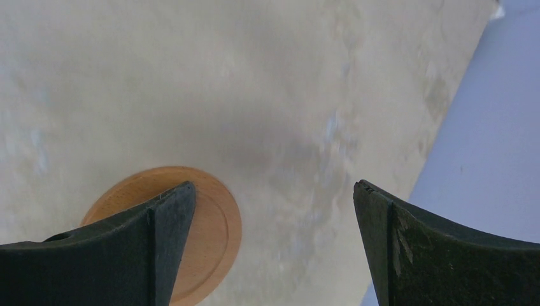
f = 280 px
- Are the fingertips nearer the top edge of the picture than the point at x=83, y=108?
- No.
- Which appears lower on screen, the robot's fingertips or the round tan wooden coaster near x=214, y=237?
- The round tan wooden coaster near x=214, y=237.
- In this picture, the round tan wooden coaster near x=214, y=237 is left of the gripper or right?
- Left.
